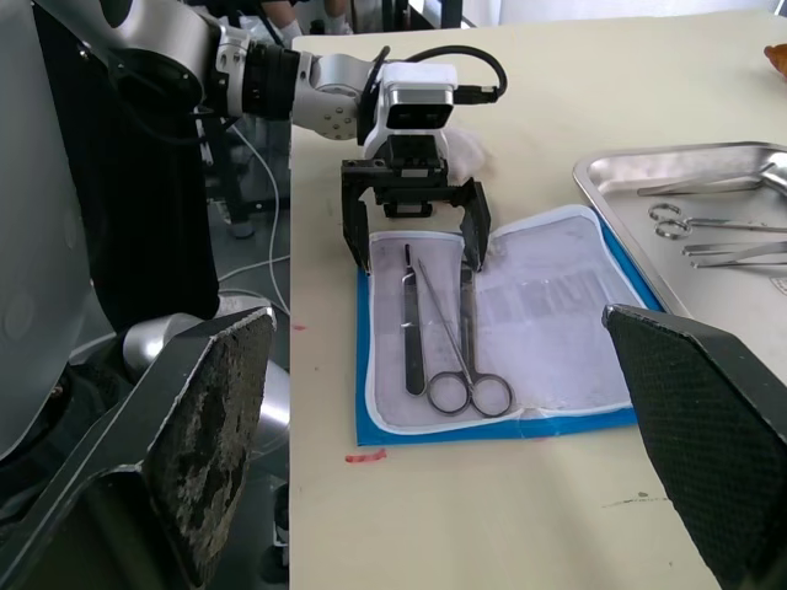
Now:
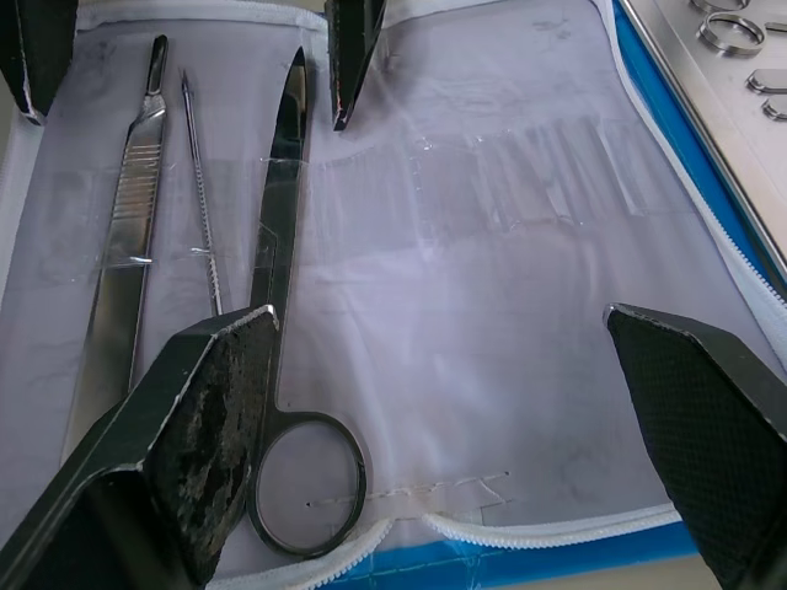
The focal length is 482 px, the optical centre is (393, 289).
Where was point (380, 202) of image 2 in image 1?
[506, 304]
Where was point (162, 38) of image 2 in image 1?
[408, 245]
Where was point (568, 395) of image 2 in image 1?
[589, 370]
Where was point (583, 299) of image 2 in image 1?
[594, 338]
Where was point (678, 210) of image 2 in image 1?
[636, 306]
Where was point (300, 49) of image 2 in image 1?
[464, 247]
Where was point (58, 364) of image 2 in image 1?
[392, 359]
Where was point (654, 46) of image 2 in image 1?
[620, 239]
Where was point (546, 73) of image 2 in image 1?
[573, 252]
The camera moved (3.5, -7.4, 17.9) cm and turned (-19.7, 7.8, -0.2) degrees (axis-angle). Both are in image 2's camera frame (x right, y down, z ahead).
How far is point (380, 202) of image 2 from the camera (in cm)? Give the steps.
Match in image 1: (506, 304)
Lens distortion: small
With the camera's turn undone = (506, 304) rotated by (19.7, -7.8, 0.2) degrees = (442, 135)
Parallax in y = 135 − 202 = -67 px
Pixels from centre = 135 − 289 = -154 px
Depth = (focal length × move down − pixels from centre × move ahead) ÷ parallax = (482 × (-7.4) − (-154) × 17.9) ÷ (-67) = (-3566.8 − (-2756.6)) ÷ (-67) = -810.2 ÷ (-67) = 12.1 cm
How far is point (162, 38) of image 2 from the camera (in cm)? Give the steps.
Match in image 1: (408, 245)
Lens distortion: small
With the camera's turn undone = (408, 245) rotated by (19.7, -7.8, 0.2) degrees = (340, 64)
Parallax in x = 340 − 162 = 178 px
Pixels from centre = 340 − 393 = -53 px
Depth = (focal length × move right − pixels from centre × move ahead) ÷ parallax = (482 × 3.5 − (-53) × 17.9) ÷ 178 = (1687 − (-948.7)) ÷ 178 = 2635.7 ÷ 178 = 14.8 cm
